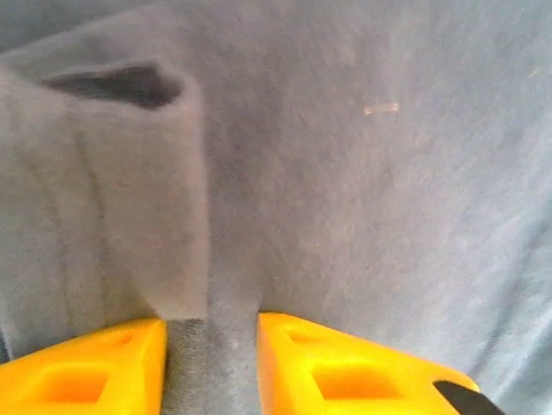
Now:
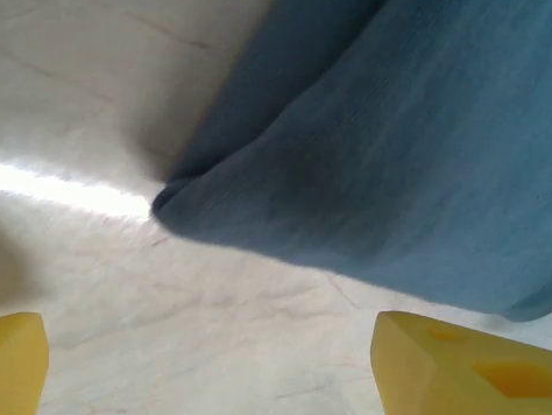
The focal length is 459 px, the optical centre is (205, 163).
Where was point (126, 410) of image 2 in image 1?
out of view
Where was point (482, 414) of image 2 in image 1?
on the gripper
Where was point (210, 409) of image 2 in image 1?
out of view
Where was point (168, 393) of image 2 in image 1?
out of view
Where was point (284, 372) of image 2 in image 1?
out of view
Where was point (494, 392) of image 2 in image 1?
on the gripper
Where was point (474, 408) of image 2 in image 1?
on the gripper
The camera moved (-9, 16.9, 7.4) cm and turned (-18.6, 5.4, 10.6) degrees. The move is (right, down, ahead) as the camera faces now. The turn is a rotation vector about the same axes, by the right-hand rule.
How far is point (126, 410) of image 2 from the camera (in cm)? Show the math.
In image 1: out of view, so can't triangulate
Estimated depth ≈ 14.0 cm
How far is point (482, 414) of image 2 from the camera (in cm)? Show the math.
In image 1: it moves with the camera, so can't triangulate
Estimated depth ≈ 5.8 cm
